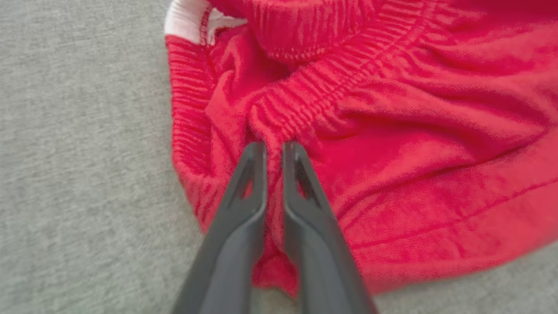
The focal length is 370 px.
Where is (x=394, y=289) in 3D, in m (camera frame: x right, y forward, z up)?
(0.031, 0.100, -0.035)

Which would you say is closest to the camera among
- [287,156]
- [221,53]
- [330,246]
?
[330,246]

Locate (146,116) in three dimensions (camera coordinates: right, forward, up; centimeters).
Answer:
(-4.3, 11.6, 1.3)

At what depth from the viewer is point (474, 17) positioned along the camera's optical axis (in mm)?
109

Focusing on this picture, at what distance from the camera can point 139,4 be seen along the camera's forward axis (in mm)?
149

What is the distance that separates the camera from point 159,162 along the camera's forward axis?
0.353 feet

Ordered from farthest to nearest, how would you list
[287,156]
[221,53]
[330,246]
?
[221,53], [287,156], [330,246]

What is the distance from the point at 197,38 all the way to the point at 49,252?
78 mm

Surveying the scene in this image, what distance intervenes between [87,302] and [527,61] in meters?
0.14

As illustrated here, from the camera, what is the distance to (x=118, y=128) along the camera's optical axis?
11.2cm

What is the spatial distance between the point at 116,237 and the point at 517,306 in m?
0.11

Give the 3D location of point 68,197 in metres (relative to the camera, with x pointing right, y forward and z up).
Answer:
(-0.058, 0.098, -0.011)

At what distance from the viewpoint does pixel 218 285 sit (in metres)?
0.06

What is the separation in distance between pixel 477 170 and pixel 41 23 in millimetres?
164

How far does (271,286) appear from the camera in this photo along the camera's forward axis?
9.4 centimetres

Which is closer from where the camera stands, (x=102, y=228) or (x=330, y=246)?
(x=330, y=246)

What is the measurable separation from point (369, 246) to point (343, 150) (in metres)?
0.03

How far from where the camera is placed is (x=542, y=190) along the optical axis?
4.18 inches

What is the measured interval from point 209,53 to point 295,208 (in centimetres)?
6.9

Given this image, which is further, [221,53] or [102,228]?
[221,53]

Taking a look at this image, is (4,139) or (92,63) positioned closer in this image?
(4,139)

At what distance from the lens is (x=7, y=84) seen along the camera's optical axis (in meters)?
0.12

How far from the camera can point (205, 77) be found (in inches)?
4.57
